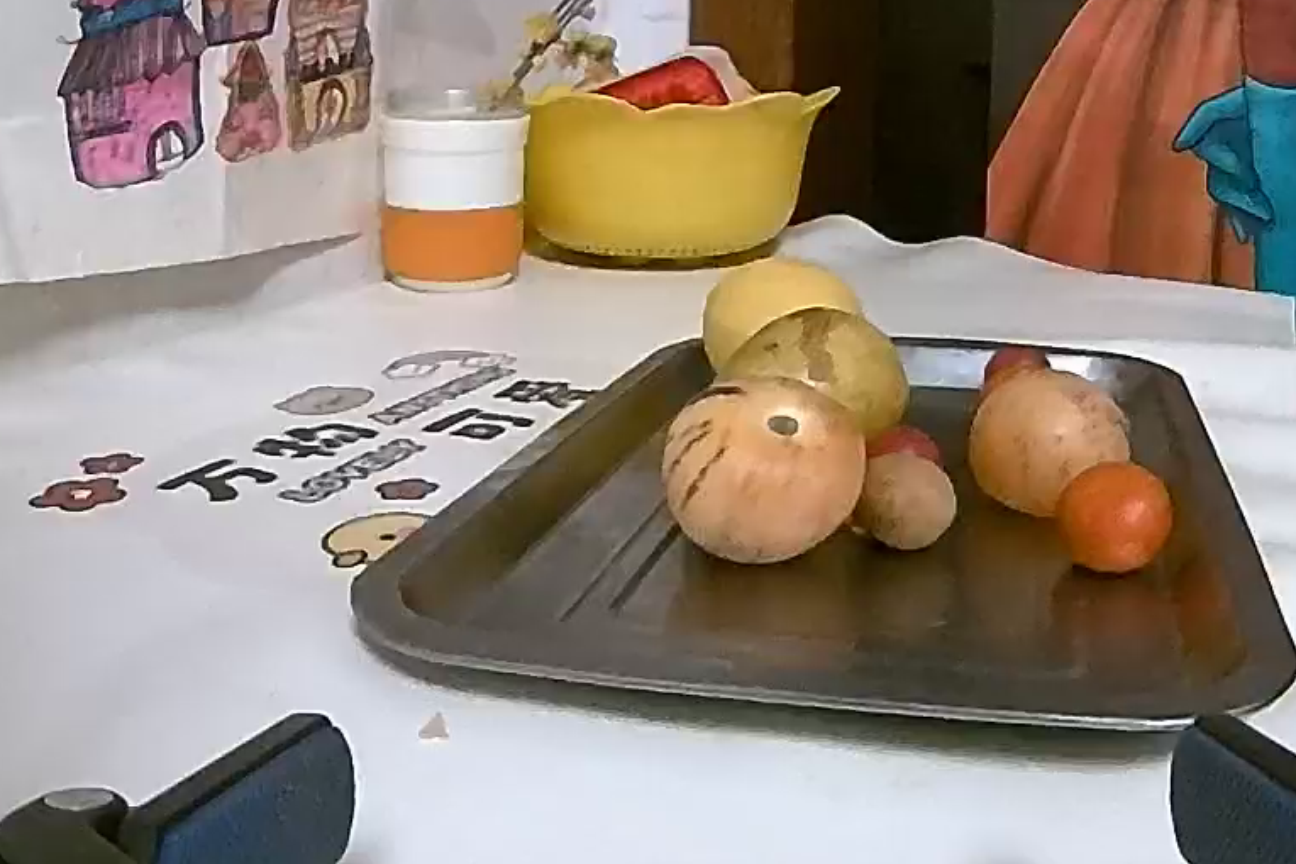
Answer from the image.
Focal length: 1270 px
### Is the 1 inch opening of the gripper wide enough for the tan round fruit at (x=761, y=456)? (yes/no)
no

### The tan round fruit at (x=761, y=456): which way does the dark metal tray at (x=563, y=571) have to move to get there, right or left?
right

